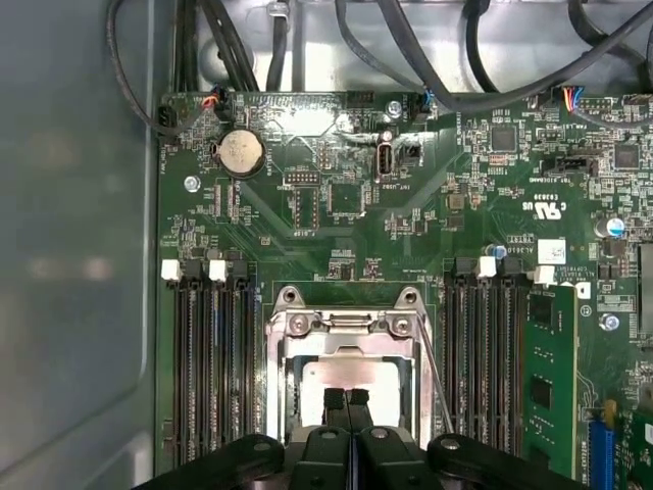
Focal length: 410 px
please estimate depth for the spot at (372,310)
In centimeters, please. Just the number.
18.3
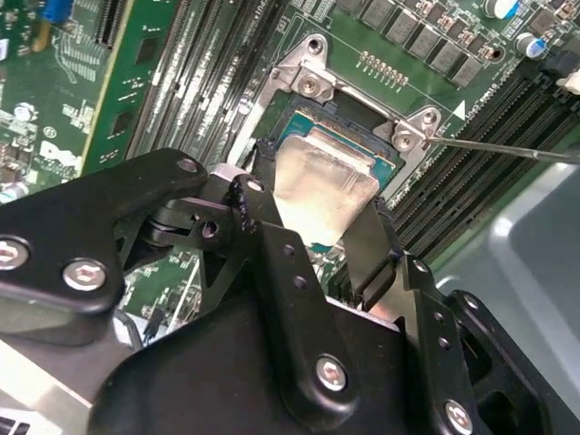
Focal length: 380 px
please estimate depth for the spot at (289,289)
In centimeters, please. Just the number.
7.5
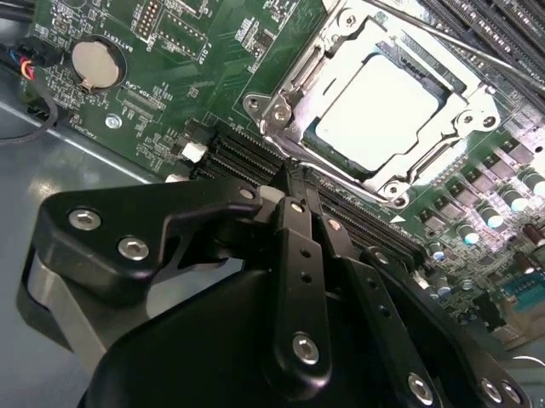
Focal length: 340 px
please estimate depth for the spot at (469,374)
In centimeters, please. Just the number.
7.8
